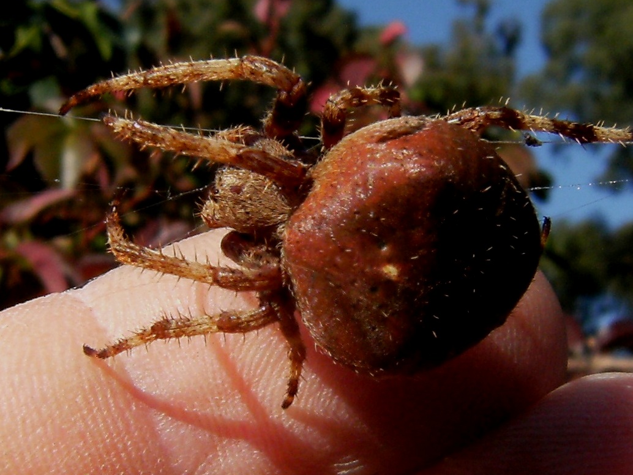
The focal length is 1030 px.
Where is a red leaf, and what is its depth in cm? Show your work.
Position in the image: (44, 264)
Edge pixels: (25, 242), (65, 289)
Apparent size = √((65 − 25)² + (289 − 242)²) = 62 px
Real size ≈ 4.0 cm
Distance = focal length × real size / apparent size = 1030 × 4.0 / 62 = 66.5 cm
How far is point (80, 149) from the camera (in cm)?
70.0
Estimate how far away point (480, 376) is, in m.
0.643
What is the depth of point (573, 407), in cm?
63.1
